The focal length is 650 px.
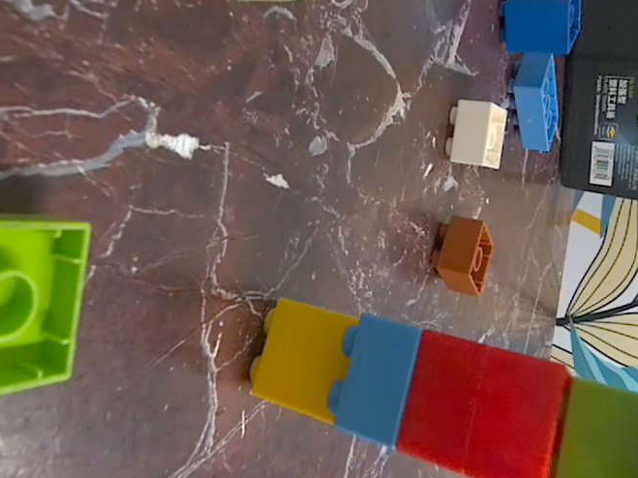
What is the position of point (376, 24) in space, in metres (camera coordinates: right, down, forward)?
(0.023, -0.084, 0.266)

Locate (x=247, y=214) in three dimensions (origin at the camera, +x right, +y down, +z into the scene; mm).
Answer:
(-24, -8, 211)

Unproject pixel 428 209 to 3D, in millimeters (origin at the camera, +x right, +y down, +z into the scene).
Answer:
(59, -16, 356)

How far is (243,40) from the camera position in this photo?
193mm

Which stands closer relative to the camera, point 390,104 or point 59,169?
point 59,169

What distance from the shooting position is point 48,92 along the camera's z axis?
5.44 inches

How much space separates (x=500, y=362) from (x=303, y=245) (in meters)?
0.094

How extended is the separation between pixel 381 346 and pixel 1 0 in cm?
12.6

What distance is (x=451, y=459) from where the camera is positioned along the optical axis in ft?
0.564

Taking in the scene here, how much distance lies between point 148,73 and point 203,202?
4.2 cm

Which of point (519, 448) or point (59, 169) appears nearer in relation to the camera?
point (59, 169)

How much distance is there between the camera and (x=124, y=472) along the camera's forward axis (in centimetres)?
18.1

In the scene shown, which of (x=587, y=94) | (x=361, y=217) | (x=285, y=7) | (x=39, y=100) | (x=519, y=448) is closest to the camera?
(x=39, y=100)

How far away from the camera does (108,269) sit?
163 millimetres

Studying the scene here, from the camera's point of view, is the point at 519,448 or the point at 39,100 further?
the point at 519,448

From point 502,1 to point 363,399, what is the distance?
12.29 inches

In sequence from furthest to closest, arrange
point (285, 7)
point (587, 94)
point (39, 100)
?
point (587, 94) > point (285, 7) > point (39, 100)

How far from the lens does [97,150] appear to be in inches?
6.02

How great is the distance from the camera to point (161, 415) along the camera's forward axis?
0.625 feet

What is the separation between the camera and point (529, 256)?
1.979 feet

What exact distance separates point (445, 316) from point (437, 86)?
0.142m

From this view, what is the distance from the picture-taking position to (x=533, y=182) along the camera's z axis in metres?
0.575

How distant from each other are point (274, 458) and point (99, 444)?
0.310ft
